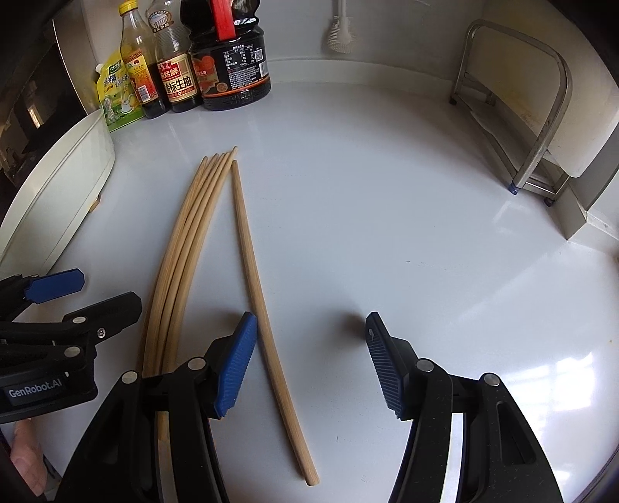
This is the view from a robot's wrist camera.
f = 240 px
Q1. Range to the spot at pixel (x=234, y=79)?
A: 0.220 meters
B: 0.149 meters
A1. A

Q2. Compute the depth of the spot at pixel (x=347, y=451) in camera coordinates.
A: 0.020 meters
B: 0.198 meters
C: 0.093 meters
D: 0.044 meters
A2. C

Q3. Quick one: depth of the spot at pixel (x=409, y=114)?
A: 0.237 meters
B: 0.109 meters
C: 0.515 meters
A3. A

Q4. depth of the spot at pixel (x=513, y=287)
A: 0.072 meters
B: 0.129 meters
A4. B

